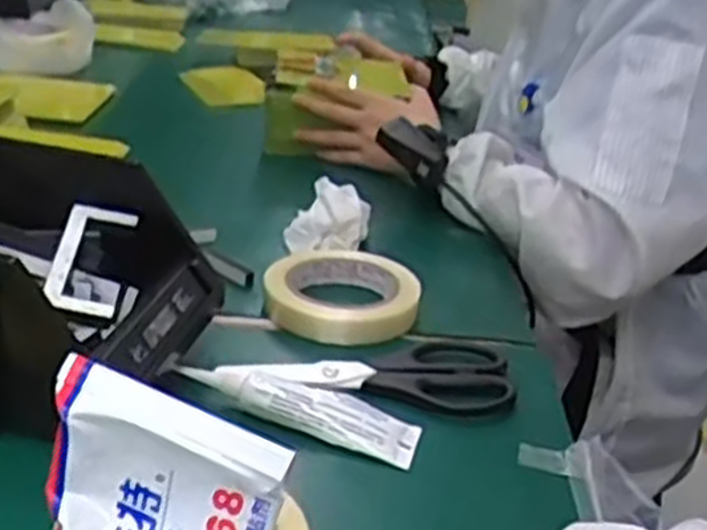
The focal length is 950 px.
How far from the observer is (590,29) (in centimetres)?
98.8

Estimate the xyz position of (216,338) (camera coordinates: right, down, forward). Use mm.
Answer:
(-93, 50, 649)

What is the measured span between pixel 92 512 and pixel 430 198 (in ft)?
2.312

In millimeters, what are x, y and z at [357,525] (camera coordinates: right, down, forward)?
(2, 148, 537)

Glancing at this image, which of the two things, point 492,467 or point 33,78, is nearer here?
point 492,467

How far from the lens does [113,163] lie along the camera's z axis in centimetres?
59.9

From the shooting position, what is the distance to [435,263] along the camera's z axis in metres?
0.840

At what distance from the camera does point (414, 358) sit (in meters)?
0.632

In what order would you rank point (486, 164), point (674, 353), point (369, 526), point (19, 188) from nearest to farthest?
point (369, 526), point (19, 188), point (486, 164), point (674, 353)

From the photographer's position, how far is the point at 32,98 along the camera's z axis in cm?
111.7

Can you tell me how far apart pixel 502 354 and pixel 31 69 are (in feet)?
2.436

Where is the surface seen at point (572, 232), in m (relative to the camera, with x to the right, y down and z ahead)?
(0.177, -0.026, 0.772)

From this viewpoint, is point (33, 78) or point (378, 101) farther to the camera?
point (33, 78)

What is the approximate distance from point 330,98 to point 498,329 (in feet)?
0.959

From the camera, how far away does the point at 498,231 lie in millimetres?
823

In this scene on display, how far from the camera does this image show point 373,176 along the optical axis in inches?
37.62

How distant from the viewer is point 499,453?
56.6 centimetres

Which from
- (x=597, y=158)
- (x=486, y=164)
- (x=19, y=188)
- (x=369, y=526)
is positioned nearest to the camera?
(x=369, y=526)

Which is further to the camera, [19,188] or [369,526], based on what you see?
[19,188]

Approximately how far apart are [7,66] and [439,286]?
0.598m

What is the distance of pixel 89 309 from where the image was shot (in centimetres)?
52.5

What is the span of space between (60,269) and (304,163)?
464 mm

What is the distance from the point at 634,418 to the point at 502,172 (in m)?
0.293
